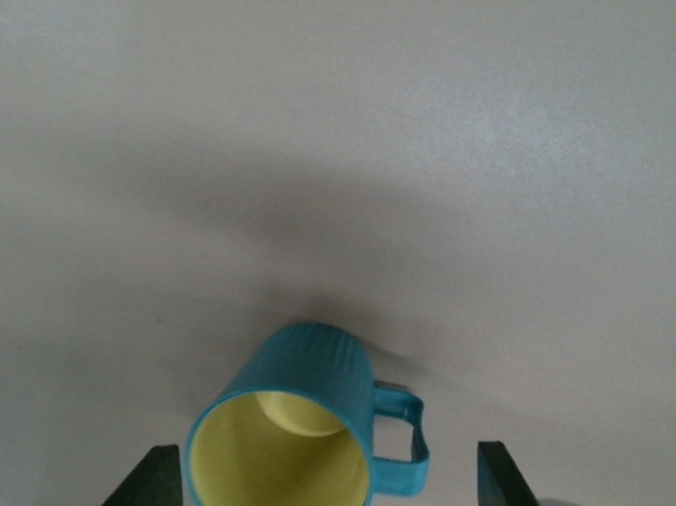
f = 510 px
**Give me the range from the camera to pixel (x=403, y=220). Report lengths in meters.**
Approximately 0.280 m

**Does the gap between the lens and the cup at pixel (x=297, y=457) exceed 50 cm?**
Nope

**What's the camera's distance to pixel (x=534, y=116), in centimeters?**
Approximately 26.2 cm

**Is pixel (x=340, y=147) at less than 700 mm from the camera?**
Yep

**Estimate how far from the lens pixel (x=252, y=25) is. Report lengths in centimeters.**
Approximately 27.2 cm

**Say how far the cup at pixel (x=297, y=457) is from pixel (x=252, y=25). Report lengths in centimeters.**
Approximately 23.9 cm

